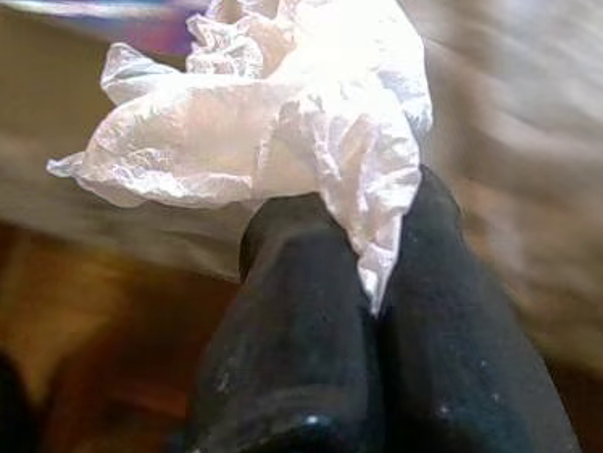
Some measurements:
The depth at the crumpled white tissue at pixel (278, 94) is 8.9 cm.
distance from the spot at pixel (487, 39) to the spot at pixel (576, 39) is roughly 3.2 cm
The z-distance from the camera to the spot at pixel (576, 39) is 22.6 cm.
The camera sees the spot at pixel (403, 276) at a depth of 6.2 cm.
The distance between the camera and the spot at pixel (544, 407) comes out to 5.7 cm.
